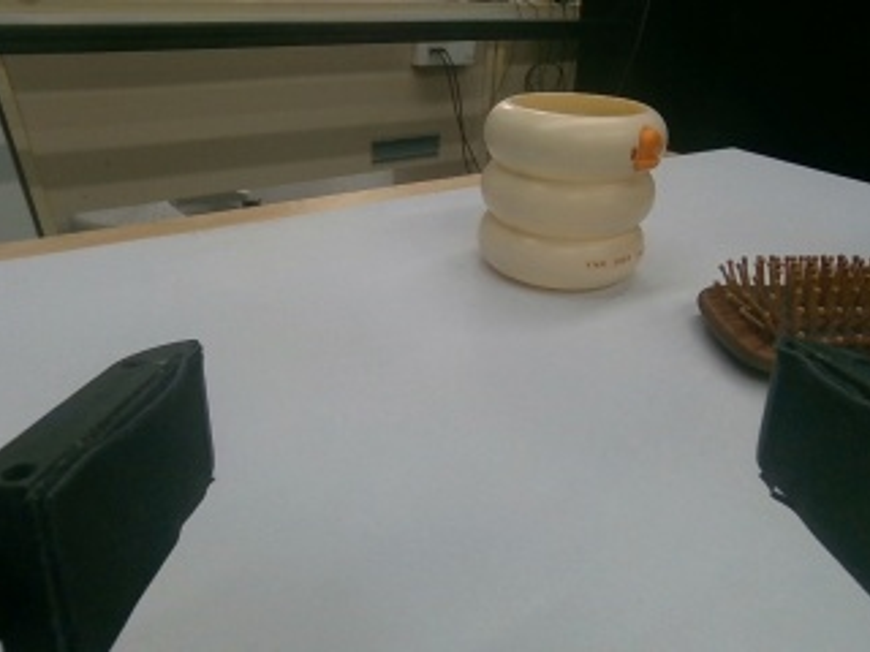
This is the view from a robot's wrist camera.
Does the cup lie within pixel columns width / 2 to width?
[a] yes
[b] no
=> a
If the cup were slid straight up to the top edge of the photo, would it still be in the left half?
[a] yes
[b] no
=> b
